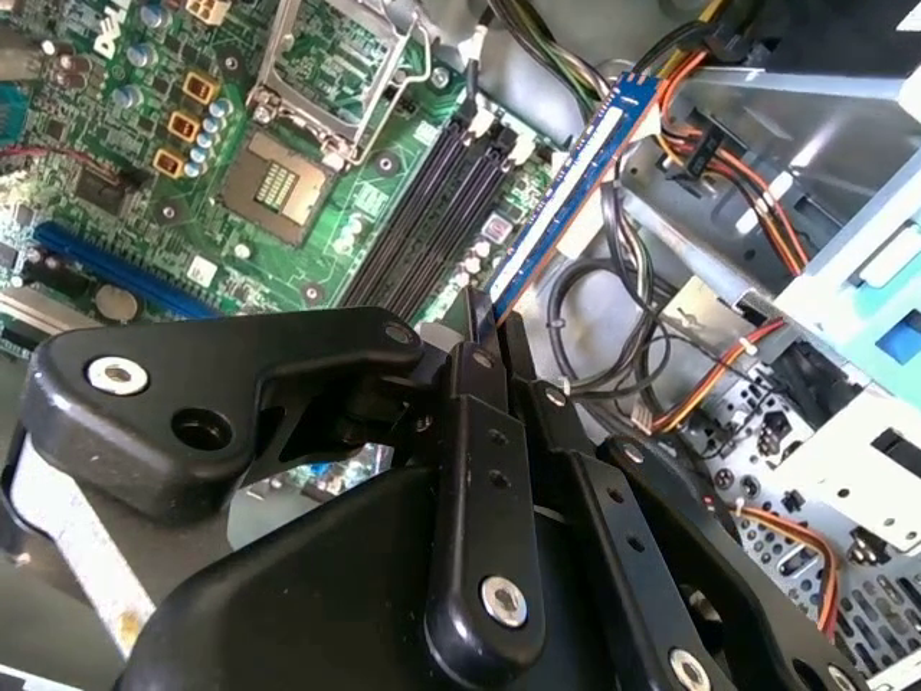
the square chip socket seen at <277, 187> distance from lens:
263 mm
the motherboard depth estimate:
257 mm
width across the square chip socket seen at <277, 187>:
43 mm
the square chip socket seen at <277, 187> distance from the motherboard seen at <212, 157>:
31 mm
